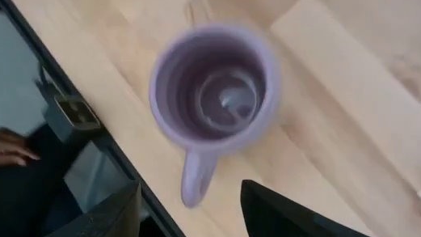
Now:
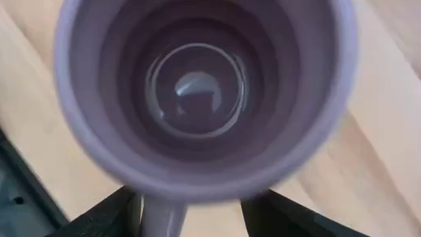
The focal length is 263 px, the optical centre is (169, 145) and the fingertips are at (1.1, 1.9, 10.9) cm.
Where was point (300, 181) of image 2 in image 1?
[308, 157]
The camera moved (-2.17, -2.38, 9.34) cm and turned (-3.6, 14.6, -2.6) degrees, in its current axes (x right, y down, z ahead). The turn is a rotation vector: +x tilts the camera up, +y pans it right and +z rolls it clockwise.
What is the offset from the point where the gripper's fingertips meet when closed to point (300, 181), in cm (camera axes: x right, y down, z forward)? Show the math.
Match in image 1: (308, 157)
Lens distortion: small
Corrected for the turn = (308, 157) rotated by (3.6, -14.6, 2.6) degrees = (231, 144)
Shift in x = 231 - 300 = -69 px
Pixels from centre = 231 - 169 = 62 px
Depth = (focal length · move right - pixels from centre · move ahead) / shift = (263 · (-2.17) - 62 · 9.34) / (-69) = (-570.71 - 579.08) / (-69) = -1149.79 / (-69) = 16.7 cm
Right of the camera = (x - centre x) · depth / focal length = (300 - 169) · 16.7 / 263 = 8.3 cm
Down from the camera = (y - centre y) · depth / focal length = (181 - 145) · 16.7 / 263 = 2.3 cm
Offset = (right, down, depth) - fingertips = (8.3, 2.3, 16.7) - (1.1, 1.9, 10.9) = (7.2, 0.4, 5.8) cm
Is that point where the fingertips would close? no
